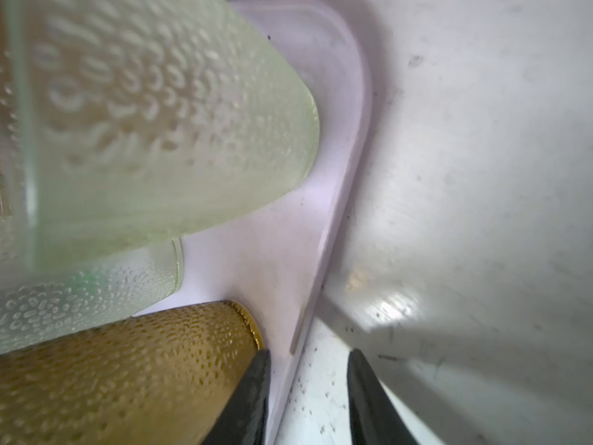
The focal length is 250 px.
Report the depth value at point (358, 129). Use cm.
8.1 centimeters.
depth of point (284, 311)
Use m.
0.121 meters.
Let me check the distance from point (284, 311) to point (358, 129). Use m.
0.084 meters.
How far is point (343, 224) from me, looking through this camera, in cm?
9.7 centimeters.
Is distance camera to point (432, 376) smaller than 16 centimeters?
Yes.
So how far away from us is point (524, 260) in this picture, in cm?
6.2 centimeters.
